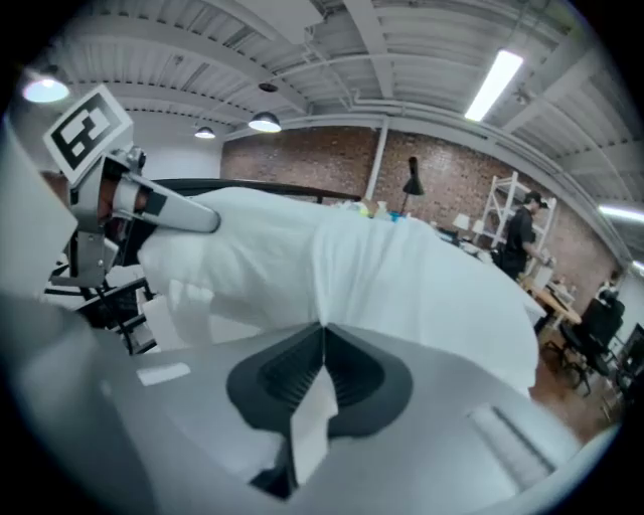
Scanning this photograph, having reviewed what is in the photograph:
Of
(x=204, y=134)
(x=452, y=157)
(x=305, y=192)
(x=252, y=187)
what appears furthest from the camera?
(x=204, y=134)

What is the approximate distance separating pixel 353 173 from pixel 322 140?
106.0cm

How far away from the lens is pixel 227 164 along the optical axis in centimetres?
446.3

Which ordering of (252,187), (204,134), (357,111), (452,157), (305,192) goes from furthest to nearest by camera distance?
(204,134)
(357,111)
(452,157)
(305,192)
(252,187)

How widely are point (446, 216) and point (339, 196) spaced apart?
194.6 centimetres

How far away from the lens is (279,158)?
3.441m

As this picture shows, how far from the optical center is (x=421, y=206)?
7.726 ft

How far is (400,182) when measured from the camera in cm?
240.8

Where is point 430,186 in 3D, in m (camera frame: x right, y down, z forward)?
(1.837, -1.105, 2.194)

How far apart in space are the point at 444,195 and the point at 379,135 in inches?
62.93

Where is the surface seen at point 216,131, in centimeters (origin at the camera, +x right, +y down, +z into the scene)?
(-373.3, -415.6, 378.7)

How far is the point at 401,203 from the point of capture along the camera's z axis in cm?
249.7

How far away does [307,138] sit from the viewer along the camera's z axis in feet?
9.760

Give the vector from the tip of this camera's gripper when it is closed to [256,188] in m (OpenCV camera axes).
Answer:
(-0.391, -0.415, 0.702)

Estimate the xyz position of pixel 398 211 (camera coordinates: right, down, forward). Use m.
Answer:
(1.369, -0.706, 2.559)

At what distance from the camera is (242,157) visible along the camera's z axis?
404.8cm

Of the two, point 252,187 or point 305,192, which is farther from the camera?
point 305,192

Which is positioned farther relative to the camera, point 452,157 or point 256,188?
point 452,157

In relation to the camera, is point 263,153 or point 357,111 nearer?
point 357,111

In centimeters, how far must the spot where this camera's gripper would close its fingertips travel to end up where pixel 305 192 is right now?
127.5

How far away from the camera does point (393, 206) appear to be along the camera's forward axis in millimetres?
2578

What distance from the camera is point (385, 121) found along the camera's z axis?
6.826 feet

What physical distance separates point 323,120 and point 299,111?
0.583 meters

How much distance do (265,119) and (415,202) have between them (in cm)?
280.9

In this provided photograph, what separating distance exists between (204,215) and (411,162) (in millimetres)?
844

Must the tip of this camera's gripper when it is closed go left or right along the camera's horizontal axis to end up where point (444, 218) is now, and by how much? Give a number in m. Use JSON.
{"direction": "right", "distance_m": 2.110}
